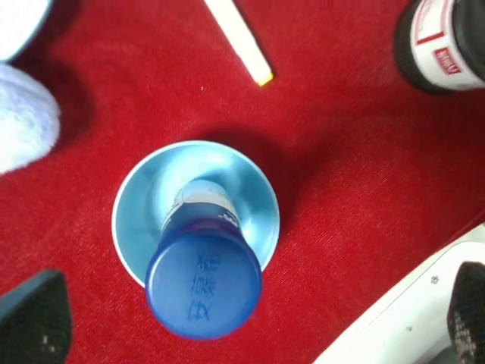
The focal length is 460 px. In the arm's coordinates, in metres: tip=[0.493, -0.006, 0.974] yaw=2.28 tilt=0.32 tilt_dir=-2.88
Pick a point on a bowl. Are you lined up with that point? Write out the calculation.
Bowl: pixel (140, 220)
Spot straight below the gripper: (227, 229)
Offset right in the image ≈ -0.052 m
Offset up in the image ≈ -0.025 m
Image right, in the arm's axes = (cos(yaw), sin(yaw)) = (cos(2.28), sin(2.28)) = (-0.651, 0.759)
Image up, in the arm's axes = (-sin(yaw), cos(yaw)) = (-0.759, -0.651)
Move = offset right · image right + offset up · image up = -0.052 · (-0.651, 0.759) + (-0.025) · (-0.759, -0.651) = (0.053, -0.023) m
Target = tip + move = (0.493, -0.006) + (0.053, -0.023) = (0.546, -0.029) m
Length of the move = √(0.053² + (-0.023)²) = 0.058 m
Lined up (within 0.02 m)? 0.058 ≥ 0.02, so no
